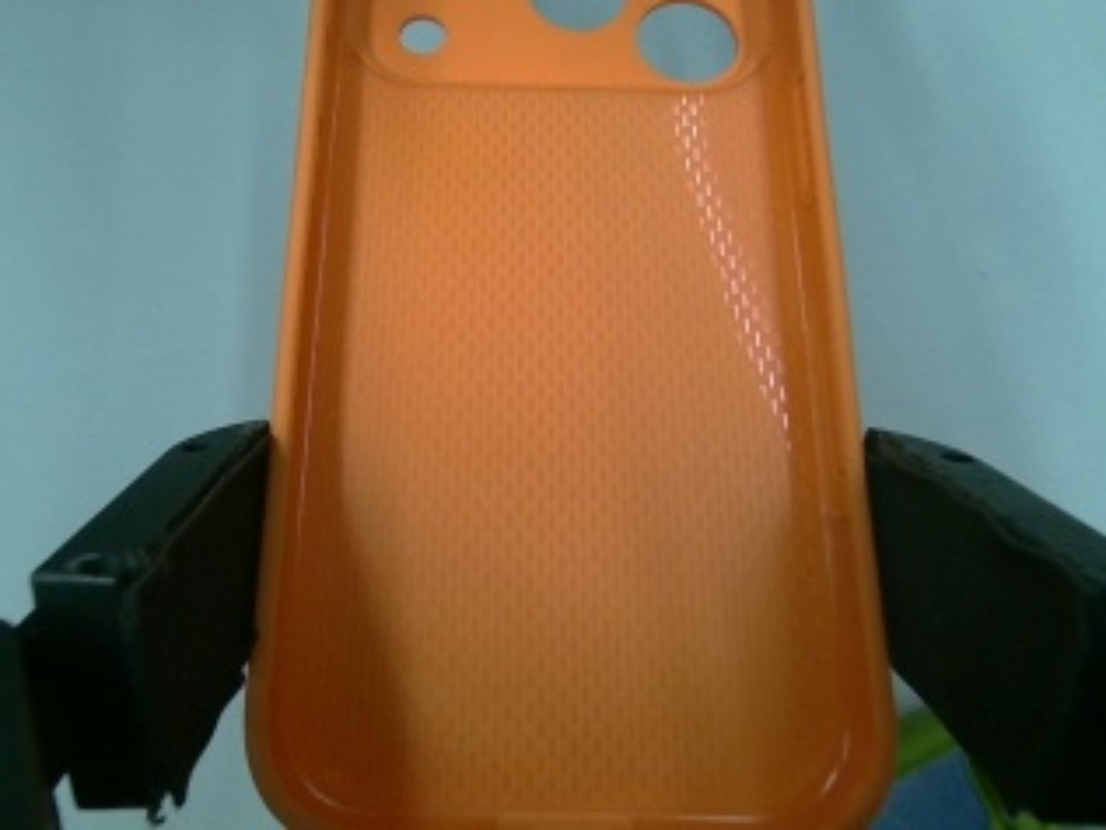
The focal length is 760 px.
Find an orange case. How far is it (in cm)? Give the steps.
Location: (568, 425)
Edge pixels: (274, 409), (855, 409)
Span in the image = 855 − 274 = 581 px
Actual span ≈ 6.7 cm
Distance = focal length × actual span / span in the image = 760 × 6.7 / 581 = 8.8 cm
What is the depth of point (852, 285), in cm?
19.3
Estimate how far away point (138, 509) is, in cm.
7.0
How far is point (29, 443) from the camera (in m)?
0.182
